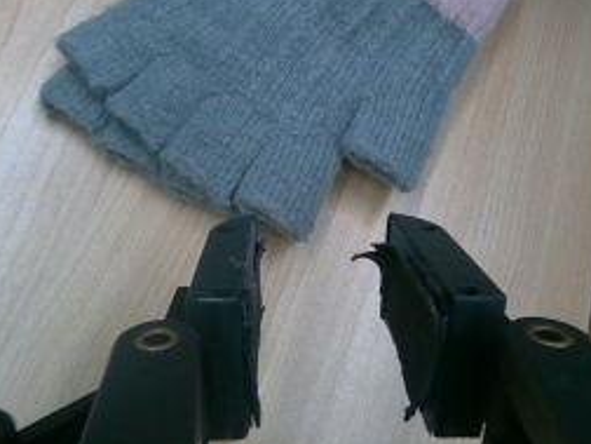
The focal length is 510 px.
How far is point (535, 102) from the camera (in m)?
0.206
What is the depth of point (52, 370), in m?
0.140
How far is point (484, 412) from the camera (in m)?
0.082
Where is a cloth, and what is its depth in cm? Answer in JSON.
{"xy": [235, 85], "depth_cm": 16.9}
